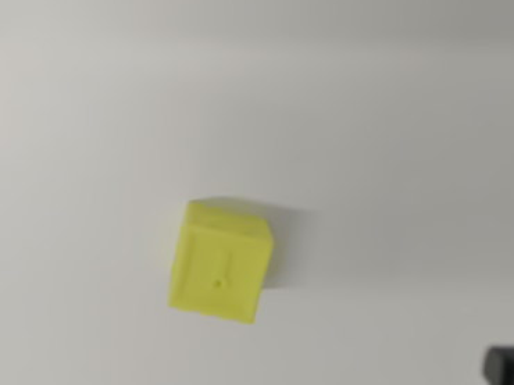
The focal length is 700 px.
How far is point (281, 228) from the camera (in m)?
0.469
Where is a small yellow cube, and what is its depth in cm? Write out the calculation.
Location: (224, 261)
Opposite edges: (210, 315), (233, 206)
Size in the image = √((233 − 210)² + (315 − 206)²) = 111 px
Actual size ≈ 7.2 cm
Distance = focal length × actual size ÷ size in the image = 700 × 7.2 ÷ 111 = 45.4 cm
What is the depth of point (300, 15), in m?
0.437
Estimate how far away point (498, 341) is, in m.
0.487
